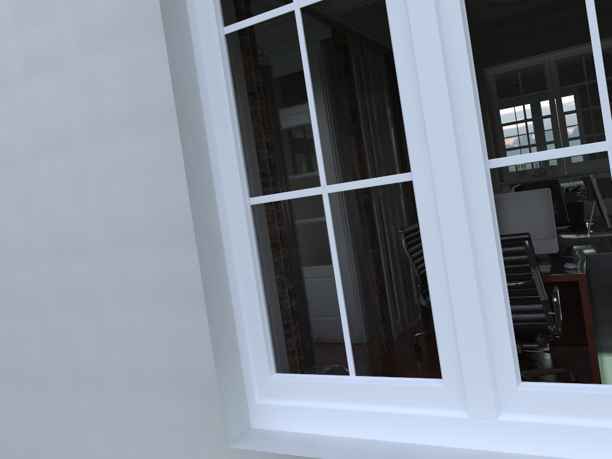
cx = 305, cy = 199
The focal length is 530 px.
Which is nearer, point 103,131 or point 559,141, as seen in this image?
point 103,131

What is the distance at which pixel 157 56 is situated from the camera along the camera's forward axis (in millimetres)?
1945

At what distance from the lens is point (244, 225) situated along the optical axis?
1670mm

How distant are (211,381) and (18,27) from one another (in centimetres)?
173

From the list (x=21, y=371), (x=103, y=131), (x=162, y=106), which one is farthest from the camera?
(x=21, y=371)

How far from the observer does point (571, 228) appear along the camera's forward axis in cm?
497

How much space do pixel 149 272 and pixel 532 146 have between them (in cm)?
591

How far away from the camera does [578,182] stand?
9.69 metres

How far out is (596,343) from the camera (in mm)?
3094

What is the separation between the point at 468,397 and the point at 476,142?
2.14 ft

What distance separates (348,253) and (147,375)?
2.91 meters

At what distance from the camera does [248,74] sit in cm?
329

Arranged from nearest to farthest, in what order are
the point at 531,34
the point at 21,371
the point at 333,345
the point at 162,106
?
the point at 162,106 < the point at 21,371 < the point at 333,345 < the point at 531,34

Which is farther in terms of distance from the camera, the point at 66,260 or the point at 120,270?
the point at 66,260

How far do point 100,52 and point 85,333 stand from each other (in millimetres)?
1168

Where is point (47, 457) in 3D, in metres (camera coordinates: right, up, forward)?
(-1.19, -1.19, 2.45)

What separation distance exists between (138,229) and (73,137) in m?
0.50

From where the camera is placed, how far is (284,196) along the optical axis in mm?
1620

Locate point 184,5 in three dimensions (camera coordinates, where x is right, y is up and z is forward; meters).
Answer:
(-0.39, 0.62, 1.68)

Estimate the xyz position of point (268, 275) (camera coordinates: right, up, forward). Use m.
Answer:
(-0.23, -0.46, 3.21)

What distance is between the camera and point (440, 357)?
1.40 m

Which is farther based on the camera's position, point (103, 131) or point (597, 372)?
point (597, 372)

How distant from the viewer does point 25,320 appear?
2446 millimetres
